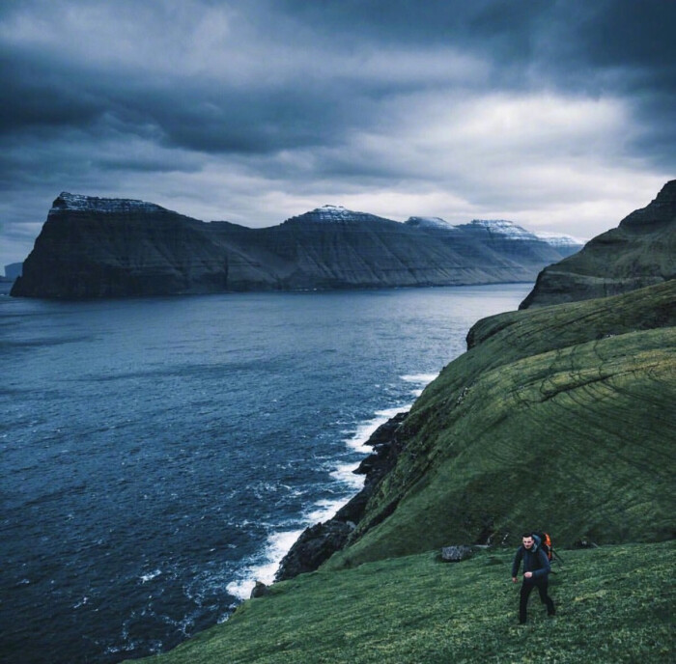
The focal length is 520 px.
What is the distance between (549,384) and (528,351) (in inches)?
825

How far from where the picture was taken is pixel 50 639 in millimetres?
41531

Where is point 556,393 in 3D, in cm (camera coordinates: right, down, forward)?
(2046, 574, 4859)

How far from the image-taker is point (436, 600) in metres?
27.0

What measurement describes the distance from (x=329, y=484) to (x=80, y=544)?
2955 centimetres

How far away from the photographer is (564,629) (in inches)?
795

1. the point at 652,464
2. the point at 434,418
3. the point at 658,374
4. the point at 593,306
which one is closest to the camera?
the point at 652,464

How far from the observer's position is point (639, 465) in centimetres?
3781

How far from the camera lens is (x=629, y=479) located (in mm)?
37125

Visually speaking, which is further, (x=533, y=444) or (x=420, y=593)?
(x=533, y=444)

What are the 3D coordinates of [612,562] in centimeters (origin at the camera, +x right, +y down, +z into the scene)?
(1405, 1178, 2658)

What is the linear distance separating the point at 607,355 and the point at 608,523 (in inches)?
924

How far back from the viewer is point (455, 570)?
32375 mm

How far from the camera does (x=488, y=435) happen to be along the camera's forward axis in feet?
156

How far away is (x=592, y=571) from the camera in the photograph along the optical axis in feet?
83.7

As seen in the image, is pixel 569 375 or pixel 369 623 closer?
pixel 369 623

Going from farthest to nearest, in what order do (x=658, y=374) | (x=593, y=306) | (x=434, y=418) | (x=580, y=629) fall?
(x=593, y=306) > (x=434, y=418) > (x=658, y=374) > (x=580, y=629)

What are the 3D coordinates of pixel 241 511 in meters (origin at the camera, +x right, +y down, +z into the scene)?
(-11.31, 21.08, 61.16)

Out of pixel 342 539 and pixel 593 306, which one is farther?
pixel 593 306

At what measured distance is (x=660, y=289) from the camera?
71.9 meters

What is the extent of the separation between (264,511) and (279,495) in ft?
12.3

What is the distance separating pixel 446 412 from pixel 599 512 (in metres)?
27.3

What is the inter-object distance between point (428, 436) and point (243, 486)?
24766 mm
